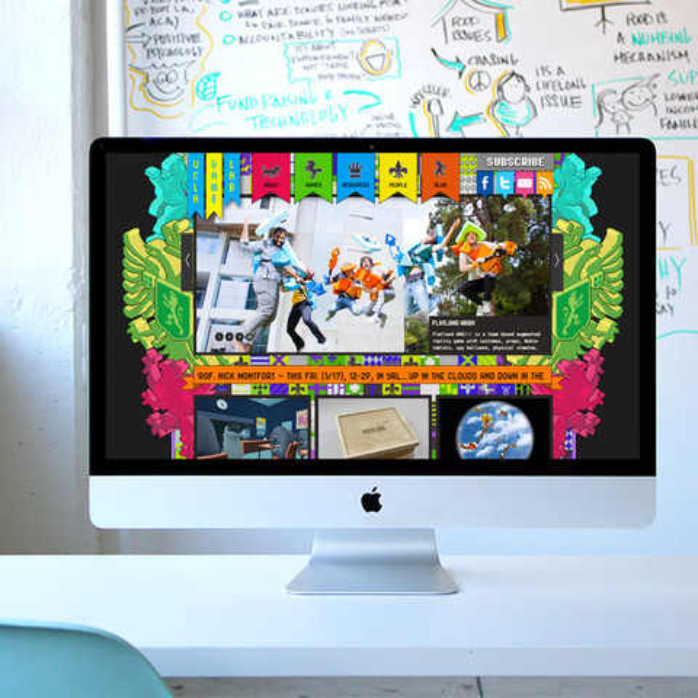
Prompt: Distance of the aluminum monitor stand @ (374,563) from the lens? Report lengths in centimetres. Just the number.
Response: 139.5

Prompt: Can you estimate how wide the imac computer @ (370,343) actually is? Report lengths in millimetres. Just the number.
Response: 642

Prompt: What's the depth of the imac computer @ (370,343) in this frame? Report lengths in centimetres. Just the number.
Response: 135.5

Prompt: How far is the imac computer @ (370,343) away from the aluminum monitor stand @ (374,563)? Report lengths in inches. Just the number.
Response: 10.3

